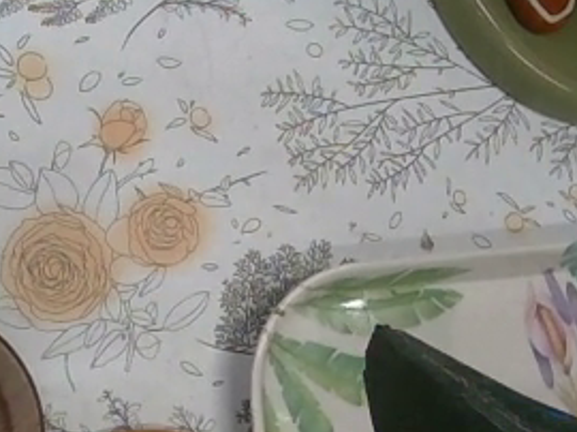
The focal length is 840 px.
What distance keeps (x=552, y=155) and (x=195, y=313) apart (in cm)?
16.8

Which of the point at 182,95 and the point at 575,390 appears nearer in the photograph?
the point at 182,95

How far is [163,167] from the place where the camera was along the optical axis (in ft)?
0.991

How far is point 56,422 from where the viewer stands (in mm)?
274

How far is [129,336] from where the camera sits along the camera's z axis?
28.9cm

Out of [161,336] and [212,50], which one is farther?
[212,50]

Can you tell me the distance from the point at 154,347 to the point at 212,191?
0.199ft

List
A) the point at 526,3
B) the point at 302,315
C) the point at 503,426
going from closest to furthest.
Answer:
the point at 503,426, the point at 302,315, the point at 526,3

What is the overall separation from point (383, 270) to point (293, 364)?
0.048 m

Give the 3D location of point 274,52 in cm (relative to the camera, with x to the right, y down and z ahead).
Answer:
(-0.6, -6.2, 32.6)

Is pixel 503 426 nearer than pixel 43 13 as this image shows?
Yes

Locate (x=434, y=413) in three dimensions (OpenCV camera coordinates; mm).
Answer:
(20, 28, 124)

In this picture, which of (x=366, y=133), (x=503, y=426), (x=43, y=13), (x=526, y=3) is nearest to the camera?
(x=503, y=426)

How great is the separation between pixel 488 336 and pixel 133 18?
0.181 m

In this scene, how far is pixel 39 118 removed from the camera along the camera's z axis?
28.6cm

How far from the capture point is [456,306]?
33.7cm

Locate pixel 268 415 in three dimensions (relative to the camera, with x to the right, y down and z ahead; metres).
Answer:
(-0.008, 0.071, 0.301)

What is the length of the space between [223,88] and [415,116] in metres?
0.080

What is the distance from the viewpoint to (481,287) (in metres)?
0.342

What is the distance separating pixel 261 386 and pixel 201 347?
0.99 inches

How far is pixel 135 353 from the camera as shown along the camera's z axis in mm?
289

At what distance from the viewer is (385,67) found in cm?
34.5

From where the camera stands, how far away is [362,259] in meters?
0.329
